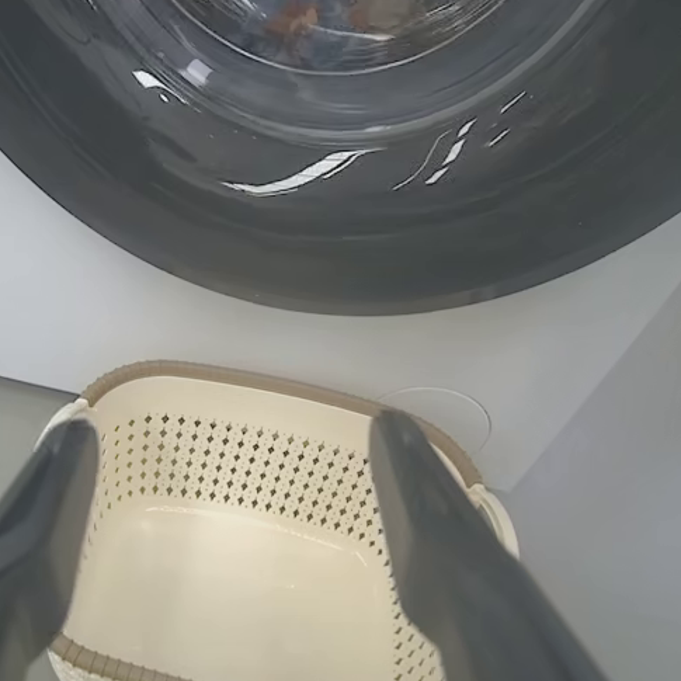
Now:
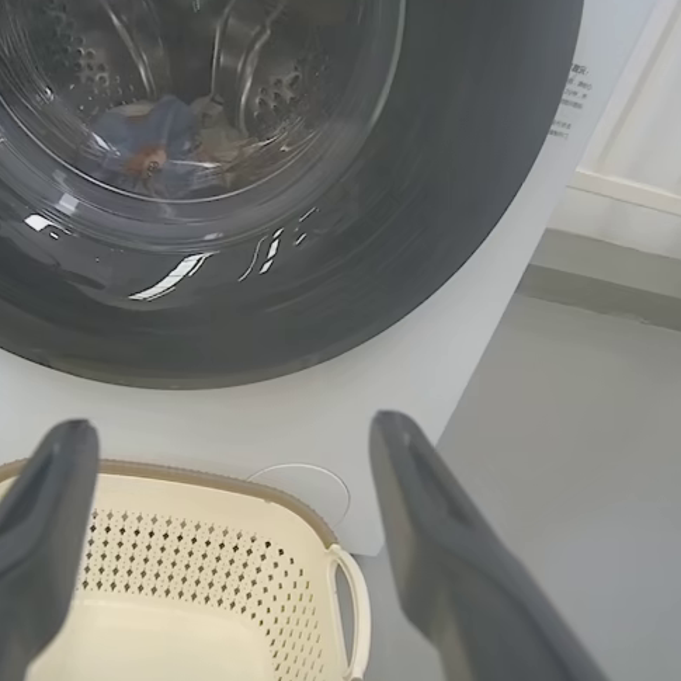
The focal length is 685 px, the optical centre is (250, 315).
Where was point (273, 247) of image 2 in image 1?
[453, 151]
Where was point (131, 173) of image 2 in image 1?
[273, 37]
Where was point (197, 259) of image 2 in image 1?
[349, 155]
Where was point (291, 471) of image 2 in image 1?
[428, 397]
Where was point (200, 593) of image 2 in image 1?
[316, 514]
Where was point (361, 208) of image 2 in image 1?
[573, 99]
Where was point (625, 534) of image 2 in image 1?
out of view
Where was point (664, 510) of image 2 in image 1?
out of view
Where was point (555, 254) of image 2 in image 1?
out of view
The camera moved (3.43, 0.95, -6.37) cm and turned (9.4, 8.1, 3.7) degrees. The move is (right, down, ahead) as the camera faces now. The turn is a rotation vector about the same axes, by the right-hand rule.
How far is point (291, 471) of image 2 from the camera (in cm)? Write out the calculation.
Same point in image 1: (428, 397)
Lens distortion: small
Without the rotation = (428, 397) rotated by (-9.4, -8.1, -3.7) degrees = (340, 502)
Shift in x = 340 − 291 = 49 px
Pixels from centre = 340 − 250 = 90 px
Depth = (focal length × move right − pixels from centre × move ahead) / shift = (685 × 3.43 − 90 × (-6.37)) / 49 = (2349.55 − (-573.3)) / 49 = 2922.85 / 49 = 59.6 cm
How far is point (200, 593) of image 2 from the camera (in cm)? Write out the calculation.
Same point in image 1: (316, 514)
Lens distortion: small
Without the rotation = (316, 514) rotated by (-9.4, -8.1, -3.7) degrees = (237, 640)
Shift in y = 640 − 593 = 47 px
Pixels from centre = 640 − 315 = 325 px
Depth = (focal length × move down − pixels from centre × move ahead) / shift = (685 × 0.95 − 325 × (-6.37)) / 47 = (650.75 − (-2070.25)) / 47 = 2721 / 47 = 57.9 cm
